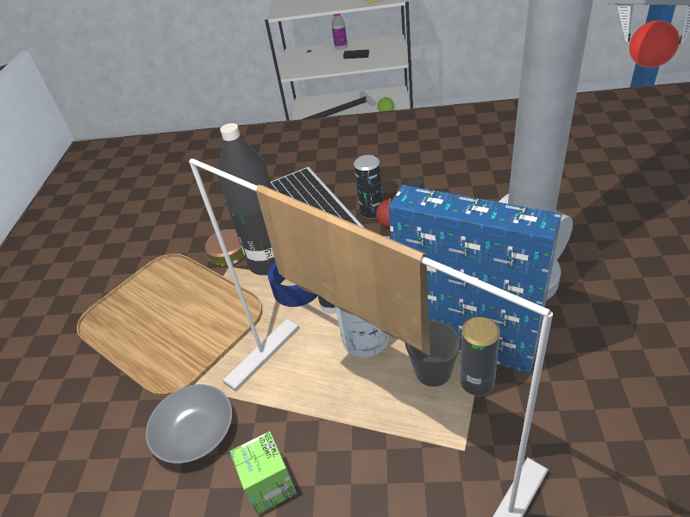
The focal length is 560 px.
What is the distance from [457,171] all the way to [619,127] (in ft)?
1.377

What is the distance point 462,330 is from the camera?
80.6 cm

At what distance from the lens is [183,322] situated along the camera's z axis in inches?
41.71

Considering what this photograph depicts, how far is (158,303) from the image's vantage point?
1104 mm

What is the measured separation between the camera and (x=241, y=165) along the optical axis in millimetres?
964

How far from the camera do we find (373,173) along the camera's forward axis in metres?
1.136

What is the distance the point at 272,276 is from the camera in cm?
105.6

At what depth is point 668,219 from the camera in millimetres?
1107

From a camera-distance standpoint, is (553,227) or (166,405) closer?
(553,227)

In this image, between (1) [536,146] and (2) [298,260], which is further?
(1) [536,146]

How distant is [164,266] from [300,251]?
0.620 meters

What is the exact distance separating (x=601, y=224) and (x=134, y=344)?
92.8 centimetres

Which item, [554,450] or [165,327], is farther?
[165,327]

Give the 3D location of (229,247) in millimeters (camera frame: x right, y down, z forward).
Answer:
(-235, -22, 1151)

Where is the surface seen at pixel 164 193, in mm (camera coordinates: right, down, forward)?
(-445, -160, 1388)

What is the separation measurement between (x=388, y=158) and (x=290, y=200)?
803 mm

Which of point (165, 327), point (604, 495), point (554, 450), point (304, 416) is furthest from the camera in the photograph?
point (165, 327)

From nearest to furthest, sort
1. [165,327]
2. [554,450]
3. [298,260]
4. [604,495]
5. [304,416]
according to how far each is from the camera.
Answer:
[298,260] → [604,495] → [554,450] → [304,416] → [165,327]

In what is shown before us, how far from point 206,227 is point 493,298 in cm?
70.8

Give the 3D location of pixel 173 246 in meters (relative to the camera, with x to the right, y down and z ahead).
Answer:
(-0.375, -0.025, 1.233)

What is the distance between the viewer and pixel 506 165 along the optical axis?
1301mm

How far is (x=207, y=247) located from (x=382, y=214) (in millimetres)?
367

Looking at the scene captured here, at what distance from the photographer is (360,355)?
3.101 ft
